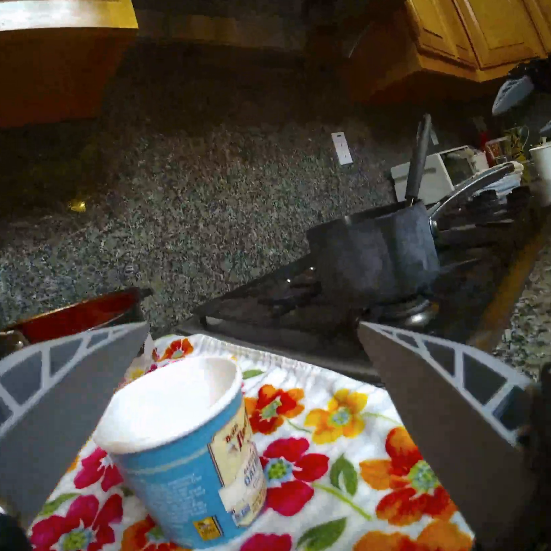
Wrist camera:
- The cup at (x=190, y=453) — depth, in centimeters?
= 14.3
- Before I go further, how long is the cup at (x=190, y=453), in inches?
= 4.3
